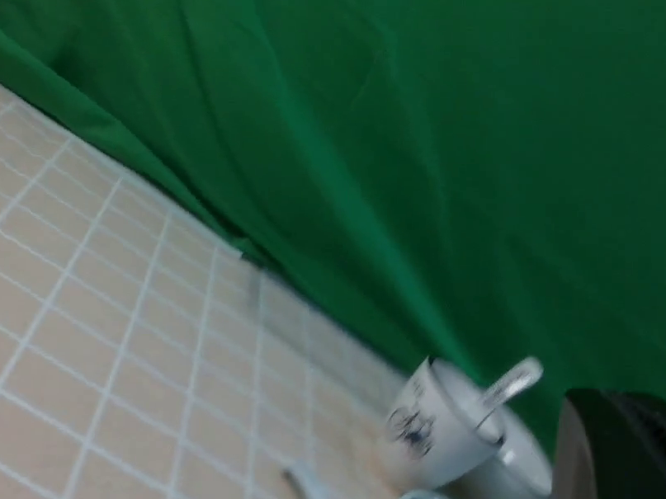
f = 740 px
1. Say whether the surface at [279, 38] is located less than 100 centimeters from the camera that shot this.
yes
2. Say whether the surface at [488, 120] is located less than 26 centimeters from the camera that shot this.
no
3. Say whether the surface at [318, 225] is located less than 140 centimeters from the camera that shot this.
yes
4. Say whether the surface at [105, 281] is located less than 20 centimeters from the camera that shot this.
no
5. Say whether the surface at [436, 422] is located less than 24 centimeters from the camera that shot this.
no
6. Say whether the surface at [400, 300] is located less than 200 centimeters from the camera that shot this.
yes
